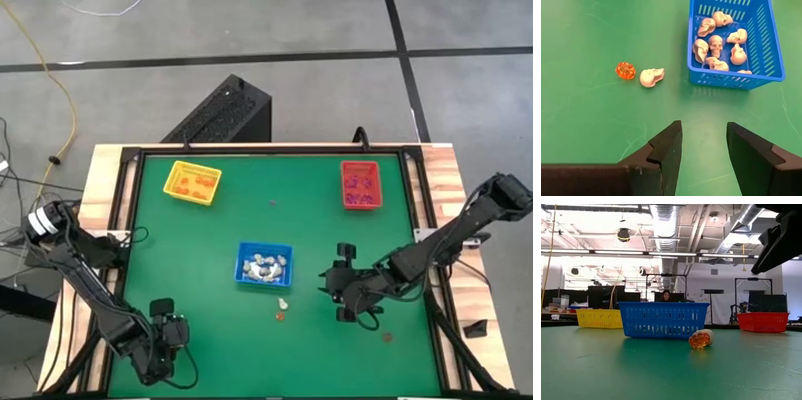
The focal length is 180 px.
the orange pumpkin near (x=625, y=70) observed depth: 23.0 cm
the surface at (x=621, y=79) observed depth: 24.0 cm
the surface at (x=547, y=147) observed depth: 20.3 cm
